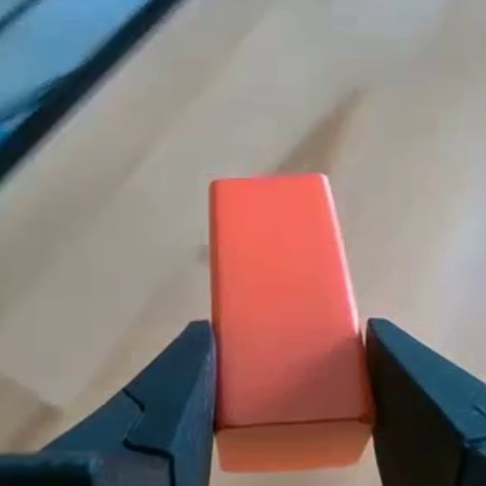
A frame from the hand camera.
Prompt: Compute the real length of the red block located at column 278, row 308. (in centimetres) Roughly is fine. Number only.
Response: 7

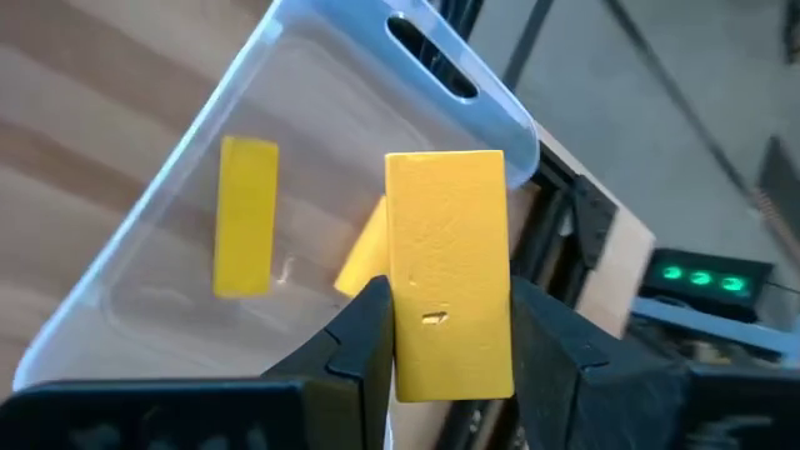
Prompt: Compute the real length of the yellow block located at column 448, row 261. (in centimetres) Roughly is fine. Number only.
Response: 5

